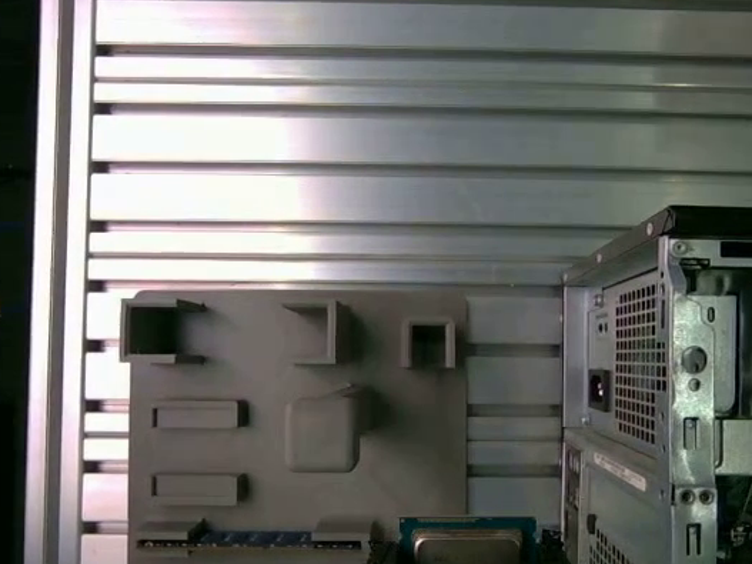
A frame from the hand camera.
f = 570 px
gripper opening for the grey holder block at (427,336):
32 mm.
